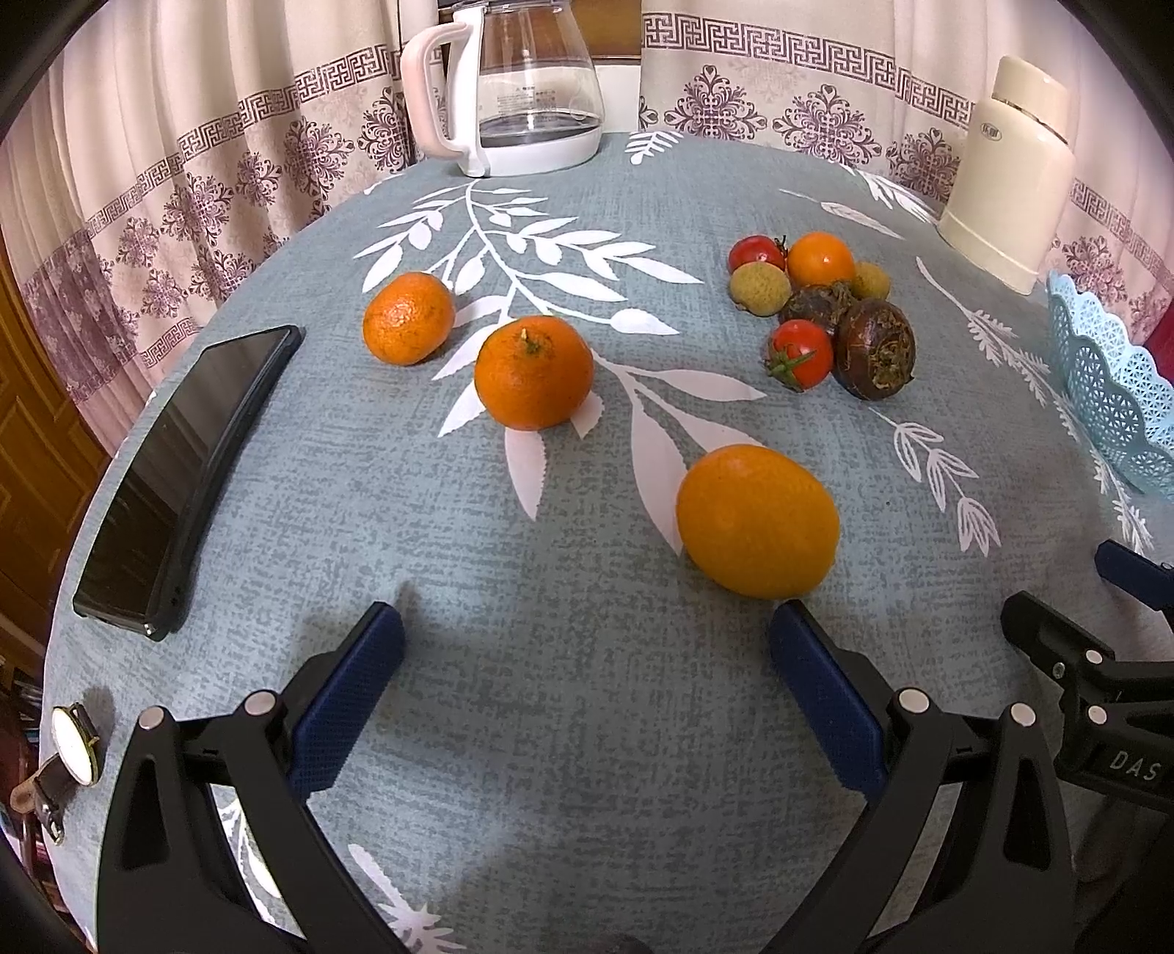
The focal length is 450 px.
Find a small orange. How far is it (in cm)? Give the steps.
Pixel: (536, 369)
Edge pixels: (480, 398), (589, 348)
Size in the image = √((589 - 480)² + (398 - 348)²) = 120 px
Physical size ≈ 3.8 cm
Depth = focal length × physical size / size in the image = 450 × 3.8 / 120 = 14.2 cm
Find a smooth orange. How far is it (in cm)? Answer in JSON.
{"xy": [756, 521], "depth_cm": 9.5}
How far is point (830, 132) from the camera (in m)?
0.38
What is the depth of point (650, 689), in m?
0.10
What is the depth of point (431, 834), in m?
0.08
